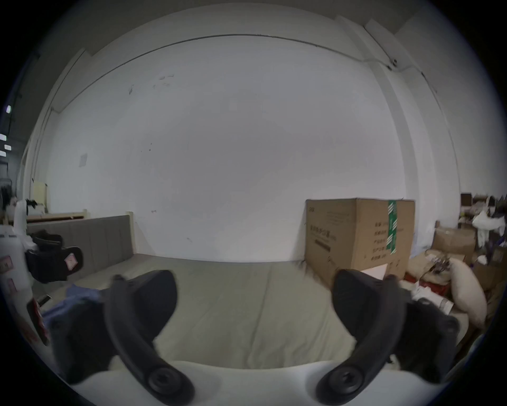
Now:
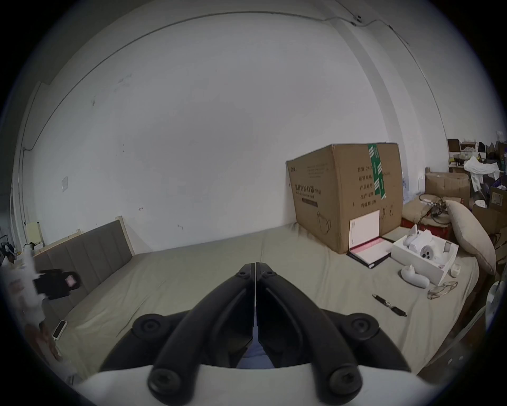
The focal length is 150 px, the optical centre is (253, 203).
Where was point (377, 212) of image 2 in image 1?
[384, 265]
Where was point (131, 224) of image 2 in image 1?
[140, 223]
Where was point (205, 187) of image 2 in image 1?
[223, 208]
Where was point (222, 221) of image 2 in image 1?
[232, 245]
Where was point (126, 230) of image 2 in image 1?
[134, 227]
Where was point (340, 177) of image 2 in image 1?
[358, 230]
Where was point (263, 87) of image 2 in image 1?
[298, 121]
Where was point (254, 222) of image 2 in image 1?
[263, 253]
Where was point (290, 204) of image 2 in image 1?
[301, 242]
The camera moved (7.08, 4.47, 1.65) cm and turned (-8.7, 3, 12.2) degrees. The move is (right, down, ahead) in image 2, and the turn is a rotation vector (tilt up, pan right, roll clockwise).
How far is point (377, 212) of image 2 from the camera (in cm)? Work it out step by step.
In image 1: (384, 265)
Lens distortion: too large to triangulate
Depth: about 58.3 cm
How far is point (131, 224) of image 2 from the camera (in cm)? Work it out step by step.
In image 1: (140, 223)
Lens distortion: too large to triangulate
Depth: about 105.3 cm
